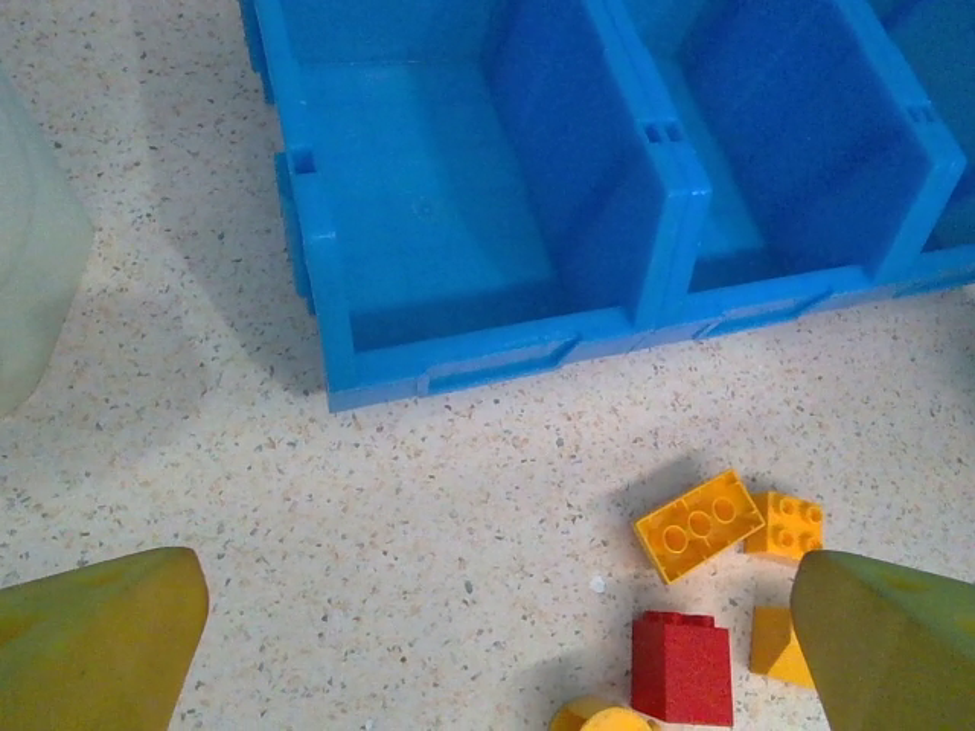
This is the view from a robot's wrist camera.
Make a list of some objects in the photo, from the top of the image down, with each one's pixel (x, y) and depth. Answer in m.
- blue plastic bin: [829, 166], 0.334 m
- blue plastic bin: [473, 191], 0.348 m
- translucent white plastic container: [46, 235], 0.247 m
- yellow toy block: [718, 513], 0.296 m
- yellow toy block: [792, 527], 0.299 m
- yellow toy block: [776, 652], 0.275 m
- red toy block: [681, 664], 0.250 m

